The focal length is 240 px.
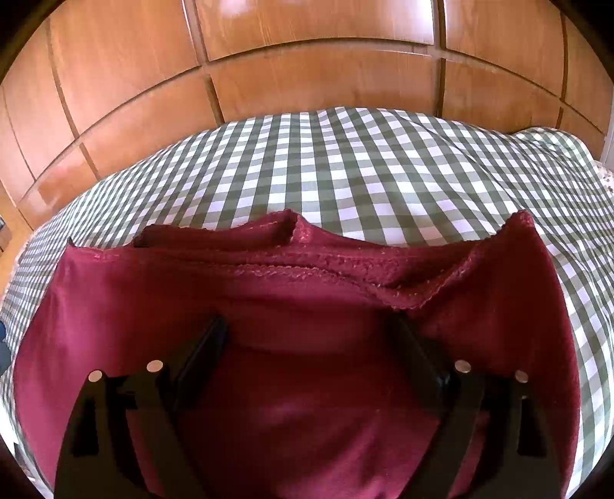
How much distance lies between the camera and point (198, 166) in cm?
27.5

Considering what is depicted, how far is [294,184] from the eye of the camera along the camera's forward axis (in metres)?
0.21

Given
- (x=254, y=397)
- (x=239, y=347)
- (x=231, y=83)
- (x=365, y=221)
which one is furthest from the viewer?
(x=231, y=83)

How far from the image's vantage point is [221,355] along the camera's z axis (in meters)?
0.10

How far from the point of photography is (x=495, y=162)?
0.703 feet

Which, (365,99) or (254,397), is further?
(365,99)

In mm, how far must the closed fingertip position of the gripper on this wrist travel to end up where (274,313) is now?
25

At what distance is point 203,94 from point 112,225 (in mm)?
266

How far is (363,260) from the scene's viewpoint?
11.5 cm

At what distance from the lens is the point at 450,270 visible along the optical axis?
102 mm

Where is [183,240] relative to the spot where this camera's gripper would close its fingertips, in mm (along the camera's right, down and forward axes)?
(-93, -48, 30)

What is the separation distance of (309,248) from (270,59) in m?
0.34

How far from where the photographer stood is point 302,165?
0.23m

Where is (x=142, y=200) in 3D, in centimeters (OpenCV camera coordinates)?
(-22.5, -7.5, 26.1)

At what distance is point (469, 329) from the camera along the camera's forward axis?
8.4 cm

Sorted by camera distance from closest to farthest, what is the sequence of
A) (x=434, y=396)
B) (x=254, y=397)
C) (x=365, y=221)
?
(x=434, y=396)
(x=254, y=397)
(x=365, y=221)

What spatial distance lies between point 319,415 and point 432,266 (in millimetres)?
91

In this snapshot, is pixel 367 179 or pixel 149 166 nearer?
pixel 367 179

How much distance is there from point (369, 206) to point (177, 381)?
6.91 inches

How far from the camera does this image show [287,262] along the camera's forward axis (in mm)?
119

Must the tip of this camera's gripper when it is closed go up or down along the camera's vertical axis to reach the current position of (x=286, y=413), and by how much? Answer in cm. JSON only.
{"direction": "down", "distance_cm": 3.1}

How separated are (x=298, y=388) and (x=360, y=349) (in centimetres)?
3.4

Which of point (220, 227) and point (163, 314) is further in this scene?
point (220, 227)

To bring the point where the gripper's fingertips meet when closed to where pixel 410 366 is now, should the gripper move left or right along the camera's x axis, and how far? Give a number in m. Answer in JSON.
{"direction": "right", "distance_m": 0.042}

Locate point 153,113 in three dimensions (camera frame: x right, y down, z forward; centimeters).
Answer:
(-29.6, -27.5, 32.2)

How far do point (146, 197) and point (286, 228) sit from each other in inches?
9.60

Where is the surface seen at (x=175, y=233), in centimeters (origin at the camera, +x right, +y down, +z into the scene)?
(-10.3, -1.7, 16.4)
